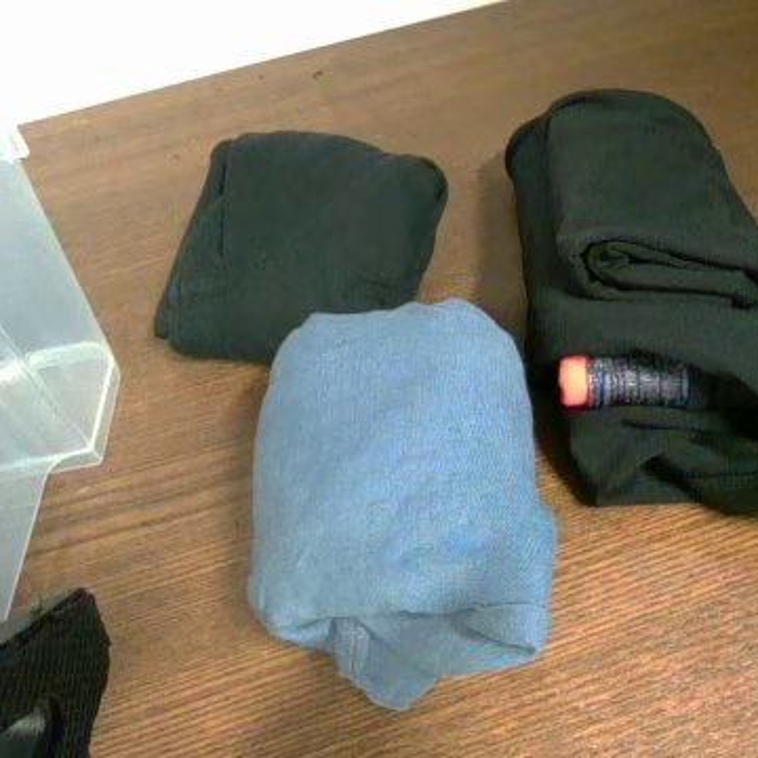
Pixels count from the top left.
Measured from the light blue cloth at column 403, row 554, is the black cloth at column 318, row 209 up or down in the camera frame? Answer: up
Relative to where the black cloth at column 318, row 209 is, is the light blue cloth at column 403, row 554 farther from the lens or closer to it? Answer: closer
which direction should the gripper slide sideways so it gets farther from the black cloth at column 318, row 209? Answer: right
